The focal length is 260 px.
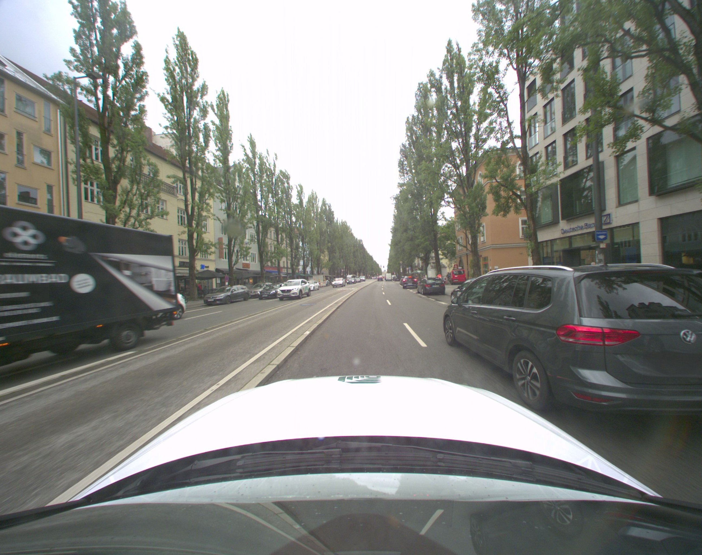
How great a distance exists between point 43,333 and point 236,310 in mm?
10091

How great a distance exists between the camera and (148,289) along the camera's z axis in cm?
745

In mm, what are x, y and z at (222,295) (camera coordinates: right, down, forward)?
(-10613, 1545, 20880)

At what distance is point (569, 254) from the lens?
19.8 meters

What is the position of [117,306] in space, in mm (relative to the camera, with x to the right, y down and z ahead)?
(-5925, 755, 6522)

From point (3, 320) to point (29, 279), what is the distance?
2.55 feet

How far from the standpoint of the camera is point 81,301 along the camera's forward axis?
5741 mm

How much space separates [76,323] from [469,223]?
25.5 m

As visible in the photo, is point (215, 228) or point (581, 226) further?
point (215, 228)

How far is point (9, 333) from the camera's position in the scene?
15.3 ft

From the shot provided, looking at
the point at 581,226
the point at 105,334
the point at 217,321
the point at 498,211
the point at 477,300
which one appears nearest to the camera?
the point at 477,300

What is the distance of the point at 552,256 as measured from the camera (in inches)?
855

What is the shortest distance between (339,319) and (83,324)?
6613mm

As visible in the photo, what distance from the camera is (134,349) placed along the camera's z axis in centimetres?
688

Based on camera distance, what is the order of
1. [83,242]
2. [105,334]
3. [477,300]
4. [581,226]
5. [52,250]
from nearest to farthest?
[477,300] < [52,250] < [83,242] < [105,334] < [581,226]

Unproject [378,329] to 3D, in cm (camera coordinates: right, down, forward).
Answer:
(64, 152, 751)

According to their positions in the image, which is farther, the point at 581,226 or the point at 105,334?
the point at 581,226

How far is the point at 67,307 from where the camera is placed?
547cm

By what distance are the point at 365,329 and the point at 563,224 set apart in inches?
828

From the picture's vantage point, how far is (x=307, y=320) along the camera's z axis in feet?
29.7

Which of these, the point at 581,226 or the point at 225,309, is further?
the point at 581,226

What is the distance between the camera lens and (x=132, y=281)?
6.98 meters

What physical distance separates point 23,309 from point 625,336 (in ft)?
28.4
